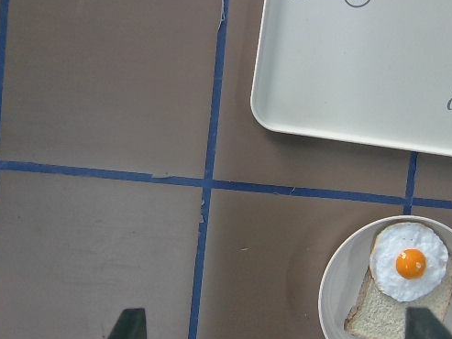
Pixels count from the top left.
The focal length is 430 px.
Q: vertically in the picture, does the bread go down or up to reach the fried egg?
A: Up
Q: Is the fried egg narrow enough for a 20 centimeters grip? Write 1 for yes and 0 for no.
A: 1
